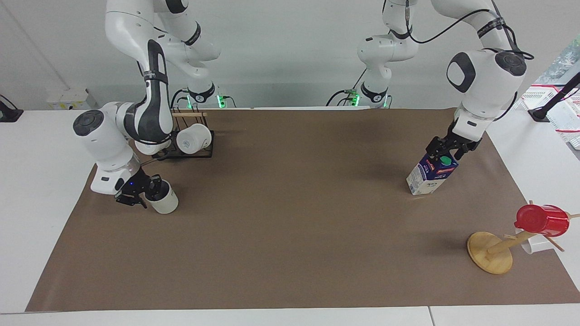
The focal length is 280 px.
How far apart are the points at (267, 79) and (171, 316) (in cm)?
147.9
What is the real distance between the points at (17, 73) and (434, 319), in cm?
249.4
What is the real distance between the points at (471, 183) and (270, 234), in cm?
77.2
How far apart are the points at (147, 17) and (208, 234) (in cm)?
64.1
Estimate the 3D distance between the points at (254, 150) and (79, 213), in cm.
63.3
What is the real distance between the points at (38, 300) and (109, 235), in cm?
22.8
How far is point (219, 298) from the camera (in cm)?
79.4
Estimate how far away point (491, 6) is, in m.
0.724
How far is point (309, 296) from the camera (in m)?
0.802
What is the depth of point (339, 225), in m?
0.931
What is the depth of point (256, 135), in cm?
116.0
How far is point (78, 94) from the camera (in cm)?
184.8
